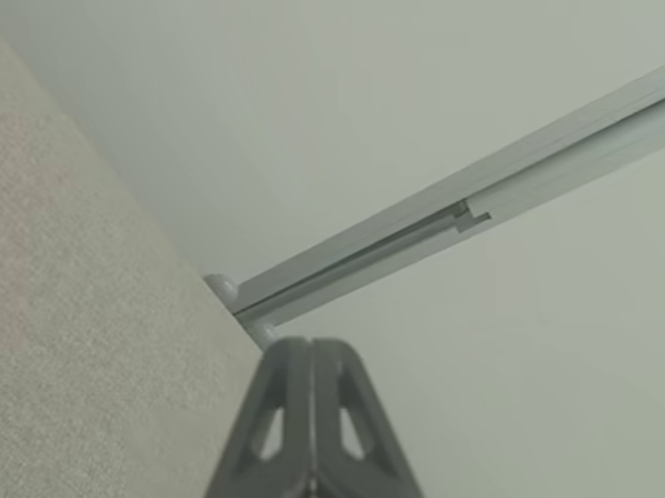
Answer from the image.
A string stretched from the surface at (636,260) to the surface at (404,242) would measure 23.8cm.
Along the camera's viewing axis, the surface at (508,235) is 75.9cm out.
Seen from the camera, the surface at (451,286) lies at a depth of 78.5cm.
